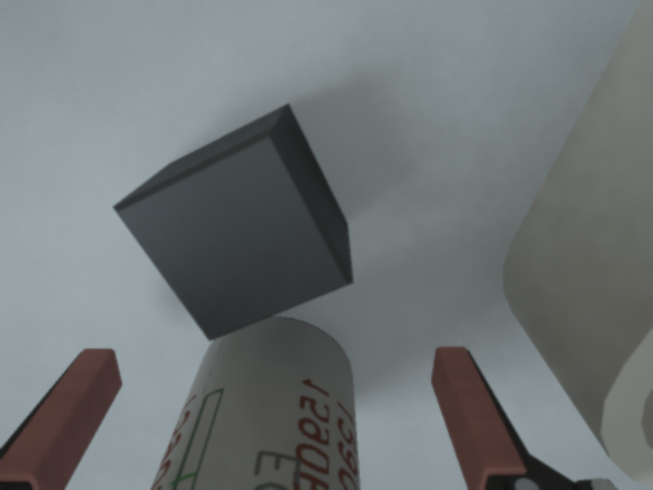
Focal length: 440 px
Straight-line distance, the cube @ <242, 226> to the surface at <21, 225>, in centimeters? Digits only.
8.7
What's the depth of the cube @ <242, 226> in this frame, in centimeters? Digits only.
9.2
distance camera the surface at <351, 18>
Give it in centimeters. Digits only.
11.0
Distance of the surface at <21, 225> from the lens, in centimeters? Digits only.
13.4
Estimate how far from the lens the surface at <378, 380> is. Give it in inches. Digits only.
6.3
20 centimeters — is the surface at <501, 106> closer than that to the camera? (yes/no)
yes
